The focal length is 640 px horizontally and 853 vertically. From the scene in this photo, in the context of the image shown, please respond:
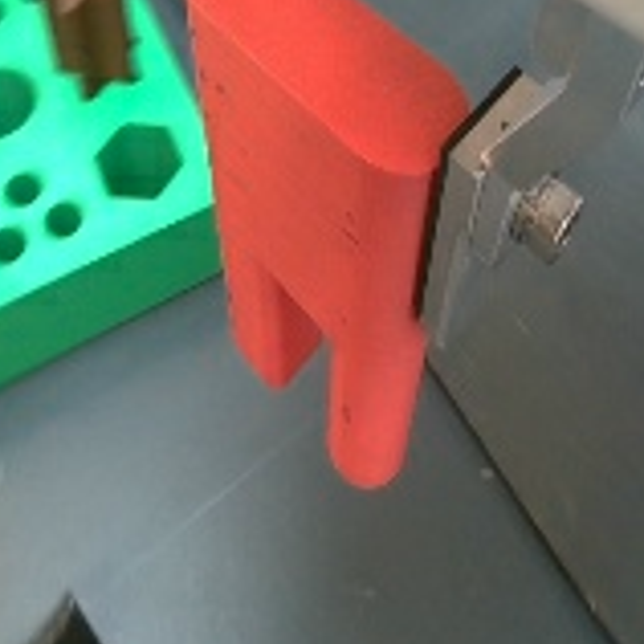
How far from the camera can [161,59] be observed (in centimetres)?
41.6

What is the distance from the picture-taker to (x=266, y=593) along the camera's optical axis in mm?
321

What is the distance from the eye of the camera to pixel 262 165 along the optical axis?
0.449ft

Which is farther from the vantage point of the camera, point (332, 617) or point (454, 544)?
point (454, 544)

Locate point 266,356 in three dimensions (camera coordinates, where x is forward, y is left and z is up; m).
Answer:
(0.194, 0.017, -0.008)

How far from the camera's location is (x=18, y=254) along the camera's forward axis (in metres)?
0.358

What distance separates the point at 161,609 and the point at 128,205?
0.544 ft

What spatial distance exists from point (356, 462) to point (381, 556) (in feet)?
0.524

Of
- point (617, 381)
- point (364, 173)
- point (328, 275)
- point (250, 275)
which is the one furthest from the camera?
point (617, 381)

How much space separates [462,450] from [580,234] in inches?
4.29

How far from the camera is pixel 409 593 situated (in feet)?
1.071

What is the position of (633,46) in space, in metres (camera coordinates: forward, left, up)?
(0.088, -0.043, 0.029)

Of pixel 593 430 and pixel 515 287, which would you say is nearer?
pixel 593 430

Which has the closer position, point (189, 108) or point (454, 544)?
point (454, 544)

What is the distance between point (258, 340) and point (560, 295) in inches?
8.01

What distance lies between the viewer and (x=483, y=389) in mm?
357

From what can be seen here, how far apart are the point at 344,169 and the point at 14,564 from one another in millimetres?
281

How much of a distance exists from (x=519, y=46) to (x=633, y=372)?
14.5 cm

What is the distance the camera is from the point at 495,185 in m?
0.104

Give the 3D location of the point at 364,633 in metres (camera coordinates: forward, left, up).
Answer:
(0.316, -0.021, -0.116)

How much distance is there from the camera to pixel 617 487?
31.6 centimetres

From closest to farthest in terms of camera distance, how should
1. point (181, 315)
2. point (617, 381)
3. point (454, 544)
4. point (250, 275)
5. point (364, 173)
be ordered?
point (364, 173) < point (250, 275) < point (617, 381) < point (454, 544) < point (181, 315)

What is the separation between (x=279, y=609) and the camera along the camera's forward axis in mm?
318
